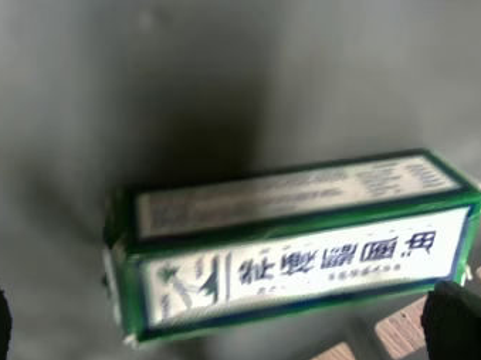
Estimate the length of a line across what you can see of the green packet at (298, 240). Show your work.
True span ≈ 3.9 cm
Edges: (286, 169), (310, 310)
Span in pixels = sqrt((310 - 286)^2 + (310 - 169)^2) = 143 px
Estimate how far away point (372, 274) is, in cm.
12.3
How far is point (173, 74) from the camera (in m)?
0.113
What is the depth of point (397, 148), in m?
0.135
